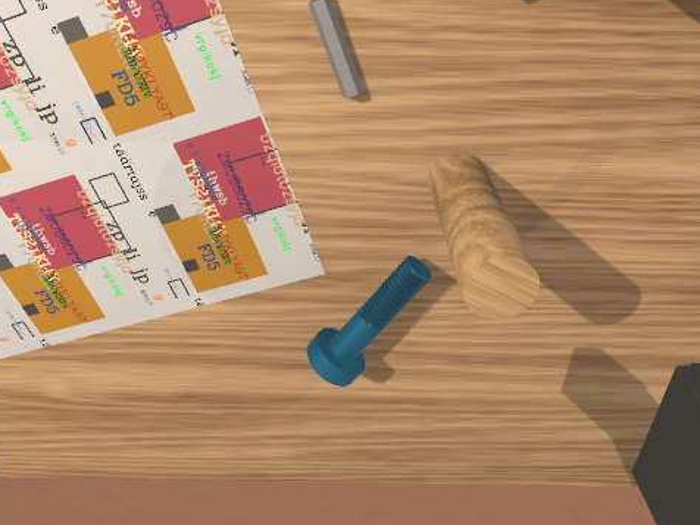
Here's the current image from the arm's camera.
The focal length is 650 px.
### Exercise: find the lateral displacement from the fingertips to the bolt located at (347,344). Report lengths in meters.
Best guess: 0.016 meters to the right.

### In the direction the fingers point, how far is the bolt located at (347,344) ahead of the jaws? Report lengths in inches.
Close to 7.0 inches.

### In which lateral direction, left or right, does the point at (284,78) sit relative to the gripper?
Pretty sure it's left.

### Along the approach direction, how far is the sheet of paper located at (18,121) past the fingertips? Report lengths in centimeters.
19.9 centimeters from the fingertips.

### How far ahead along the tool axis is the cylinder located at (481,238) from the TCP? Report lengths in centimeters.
12.9 centimeters from the fingertips.

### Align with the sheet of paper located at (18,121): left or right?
The answer is left.

